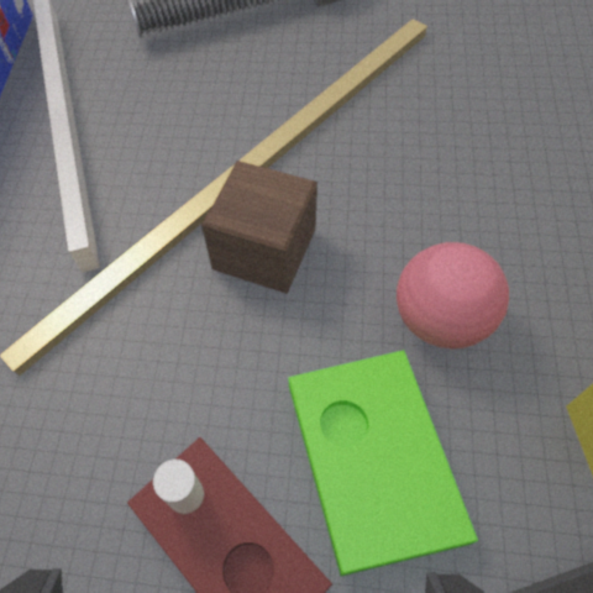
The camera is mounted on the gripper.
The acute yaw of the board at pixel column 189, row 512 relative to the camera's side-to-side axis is 45 deg.
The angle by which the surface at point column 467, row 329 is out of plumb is 23 deg.
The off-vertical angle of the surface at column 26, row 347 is 89 deg.
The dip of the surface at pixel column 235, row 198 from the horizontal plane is 0 deg.
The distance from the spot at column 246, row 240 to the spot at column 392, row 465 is 9.7 centimeters.
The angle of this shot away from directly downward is 29 deg.
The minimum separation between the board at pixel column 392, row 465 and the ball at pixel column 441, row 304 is 0.7 centimeters.
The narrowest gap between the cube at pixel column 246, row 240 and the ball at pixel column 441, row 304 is 4.2 centimeters.
